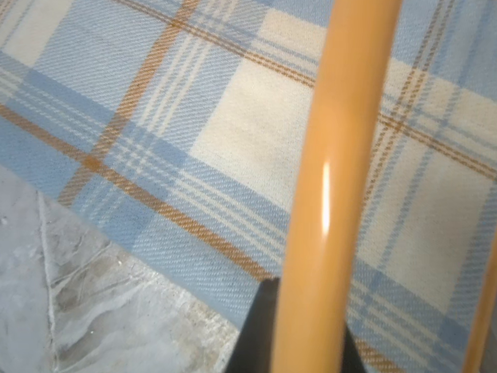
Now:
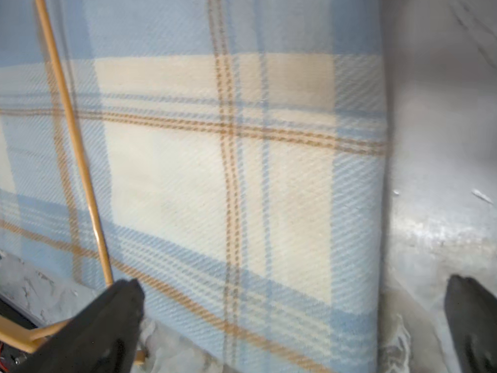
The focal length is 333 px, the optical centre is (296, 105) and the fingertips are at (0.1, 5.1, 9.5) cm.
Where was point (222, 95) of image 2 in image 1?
[403, 98]
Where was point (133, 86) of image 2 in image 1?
[306, 49]
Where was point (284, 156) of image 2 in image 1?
[444, 167]
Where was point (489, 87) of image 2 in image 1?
out of view
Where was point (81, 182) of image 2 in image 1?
[162, 97]
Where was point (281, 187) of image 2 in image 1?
[431, 190]
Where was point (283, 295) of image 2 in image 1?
[392, 292]
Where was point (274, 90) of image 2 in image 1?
[456, 115]
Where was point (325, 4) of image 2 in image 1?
out of view
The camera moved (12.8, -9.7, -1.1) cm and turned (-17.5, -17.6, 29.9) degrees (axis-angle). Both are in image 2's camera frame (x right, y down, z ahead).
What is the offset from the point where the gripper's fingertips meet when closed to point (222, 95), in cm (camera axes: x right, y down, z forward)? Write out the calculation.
In image 1: (403, 98)
Lens distortion: small
Without the rotation = (403, 98) rotated by (17.5, 17.6, -29.9) degrees = (490, -113)
Parallax in x = 490 - 222 = 268 px
Pixels from centre = 490 - 296 = 194 px
Depth = (focal length * move right - pixels from centre * move ahead) / parallax = (333 * 12.8 - 194 * (-1.1)) / 268 = (4262.4 - (-213.4)) / 268 = 4475.8 / 268 = 16.7 cm
Right of the camera = (x - centre x) * depth / focal length = (222 - 296) * 16.7 / 333 = -3.7 cm
Down from the camera = (y - centre y) * depth / focal length = (95 - 105) * 16.7 / 333 = -0.5 cm
From the fingertips = (right, down, depth) - fingertips = (-3.7, -0.5, 16.7) - (0.1, 5.1, 9.5) = (-3.8, -5.6, 7.2) cm
Between the fingers? no
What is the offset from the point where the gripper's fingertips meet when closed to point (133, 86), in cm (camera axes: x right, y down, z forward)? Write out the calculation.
In image 1: (306, 49)
Lens distortion: small
Without the rotation = (306, 49) rotated by (17.5, 17.6, -29.9) degrees = (351, -92)
Parallax in x = 351 - 133 = 218 px
Pixels from centre = 351 - 296 = 55 px
Depth = (focal length * move right - pixels from centre * move ahead) / parallax = (333 * 12.8 - 55 * (-1.1)) / 218 = (4262.4 - (-60.5)) / 218 = 4322.9 / 218 = 19.8 cm
Right of the camera = (x - centre x) * depth / focal length = (133 - 296) * 19.8 / 333 = -9.7 cm
Down from the camera = (y - centre y) * depth / focal length = (86 - 105) * 19.8 / 333 = -1.1 cm
From the fingertips = (right, down, depth) - fingertips = (-9.7, -1.1, 19.8) - (0.1, 5.1, 9.5) = (-9.8, -6.2, 10.3) cm
Between the fingers? no
